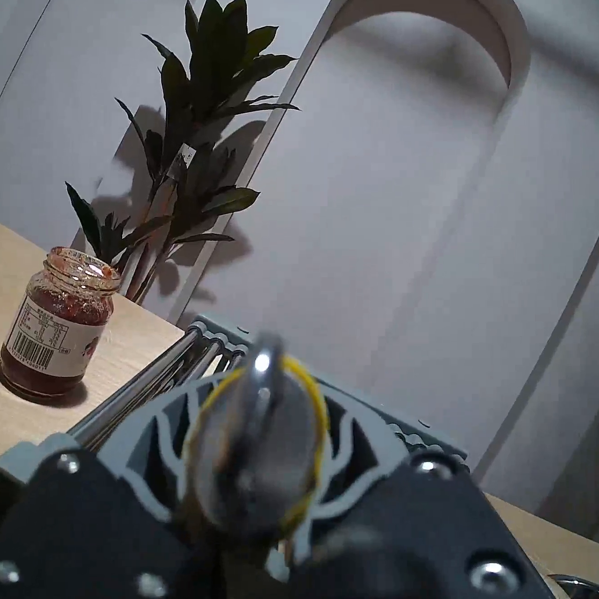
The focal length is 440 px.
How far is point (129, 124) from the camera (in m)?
1.895
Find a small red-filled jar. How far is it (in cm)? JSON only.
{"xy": [67, 307], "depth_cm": 26.6}
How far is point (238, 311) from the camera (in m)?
1.860
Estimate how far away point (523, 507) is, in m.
1.684
